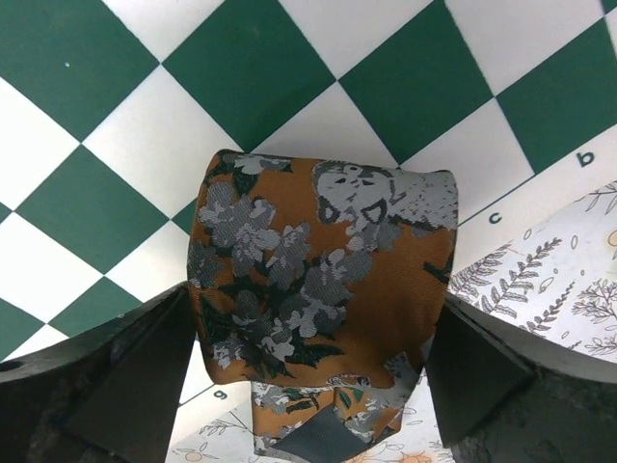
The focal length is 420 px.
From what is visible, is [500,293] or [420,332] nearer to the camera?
[420,332]

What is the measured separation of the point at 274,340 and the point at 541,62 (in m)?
0.118

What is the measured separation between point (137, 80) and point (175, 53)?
0.56 inches

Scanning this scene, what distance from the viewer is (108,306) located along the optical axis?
0.166 m

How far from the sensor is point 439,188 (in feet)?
0.367

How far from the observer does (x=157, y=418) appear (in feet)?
0.358

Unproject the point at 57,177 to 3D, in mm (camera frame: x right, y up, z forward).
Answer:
(-82, 18, 136)

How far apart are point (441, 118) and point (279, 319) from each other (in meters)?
0.085

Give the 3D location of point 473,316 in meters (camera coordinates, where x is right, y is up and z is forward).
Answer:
(0.041, -0.021, 0.104)

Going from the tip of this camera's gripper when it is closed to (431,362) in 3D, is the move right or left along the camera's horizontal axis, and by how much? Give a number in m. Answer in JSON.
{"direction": "right", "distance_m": 0.039}

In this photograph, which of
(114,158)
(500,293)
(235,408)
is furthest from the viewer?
(235,408)

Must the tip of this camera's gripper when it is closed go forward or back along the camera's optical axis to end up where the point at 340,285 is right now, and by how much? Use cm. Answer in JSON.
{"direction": "back", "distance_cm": 4.4}

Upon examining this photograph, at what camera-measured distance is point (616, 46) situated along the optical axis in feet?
0.429

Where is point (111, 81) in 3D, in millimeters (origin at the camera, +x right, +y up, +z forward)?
(-58, 44, 122)

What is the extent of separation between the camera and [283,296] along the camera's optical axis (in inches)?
4.19

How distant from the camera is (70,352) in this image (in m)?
0.082

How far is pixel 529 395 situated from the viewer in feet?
0.233

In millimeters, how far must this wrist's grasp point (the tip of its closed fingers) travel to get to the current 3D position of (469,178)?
72

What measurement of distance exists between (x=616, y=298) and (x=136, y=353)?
0.209 metres

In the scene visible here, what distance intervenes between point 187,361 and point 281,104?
0.087 m

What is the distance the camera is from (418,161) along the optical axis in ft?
0.477

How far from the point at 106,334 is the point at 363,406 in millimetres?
127

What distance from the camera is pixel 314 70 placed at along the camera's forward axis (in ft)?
0.414

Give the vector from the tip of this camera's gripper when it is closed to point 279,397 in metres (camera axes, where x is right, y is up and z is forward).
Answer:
(-0.012, -0.056, 0.039)

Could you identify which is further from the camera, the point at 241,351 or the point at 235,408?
the point at 235,408

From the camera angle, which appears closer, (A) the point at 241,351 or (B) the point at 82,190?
(A) the point at 241,351

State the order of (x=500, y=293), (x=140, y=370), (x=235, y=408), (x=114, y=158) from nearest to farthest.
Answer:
1. (x=140, y=370)
2. (x=114, y=158)
3. (x=500, y=293)
4. (x=235, y=408)
